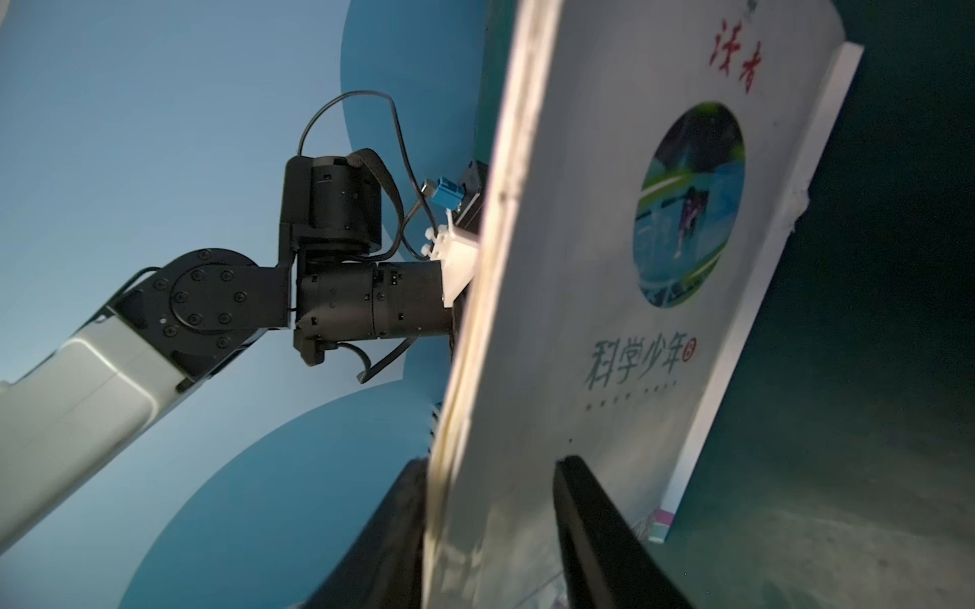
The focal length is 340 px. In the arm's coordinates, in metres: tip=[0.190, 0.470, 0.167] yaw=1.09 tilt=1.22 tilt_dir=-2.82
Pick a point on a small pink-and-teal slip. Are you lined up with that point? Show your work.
Small pink-and-teal slip: pixel (659, 519)
Going straight down, the gripper lands at: (776, 444)
Gap right in the picture ≈ -0.069 m
Gap up in the picture ≈ -0.049 m
Picture right, in the arm's axes = (cos(yaw), sin(yaw)) = (cos(1.09), sin(1.09)) = (0.462, 0.887)
Picture up, in the arm's axes = (-sin(yaw), cos(yaw)) = (-0.887, 0.462)
Move = gap right · picture right + gap up · picture up = -0.069 · (0.462, 0.887) + (-0.049) · (-0.887, 0.462) = (0.012, -0.084) m
New position = tip + move = (0.190, 0.470) + (0.012, -0.084) = (0.202, 0.386) m
Distance to move = √(0.012² + (-0.084)²) = 0.085 m
Lined up (within 0.02 m)? 0.085 ≥ 0.02, so no
